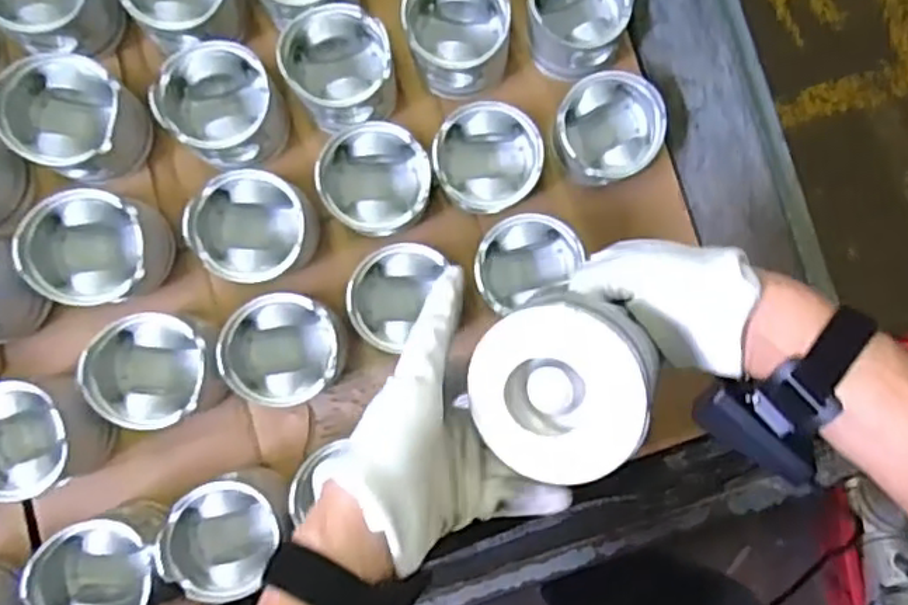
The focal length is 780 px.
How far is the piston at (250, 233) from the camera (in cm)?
68.5
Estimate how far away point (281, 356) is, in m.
0.640
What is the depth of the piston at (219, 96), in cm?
68.7
